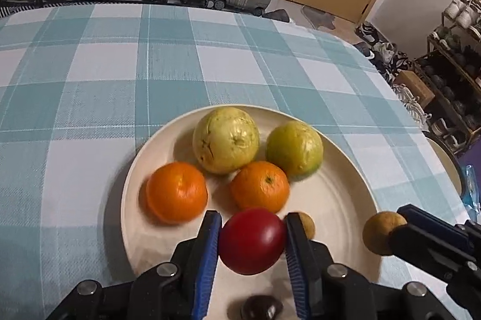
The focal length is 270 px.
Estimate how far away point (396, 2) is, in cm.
187.0
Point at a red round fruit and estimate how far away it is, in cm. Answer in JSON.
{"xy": [253, 239], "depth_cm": 10.7}
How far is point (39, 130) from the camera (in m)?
0.178
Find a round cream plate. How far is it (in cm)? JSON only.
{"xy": [335, 196], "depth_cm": 23.5}
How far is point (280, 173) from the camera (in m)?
0.189
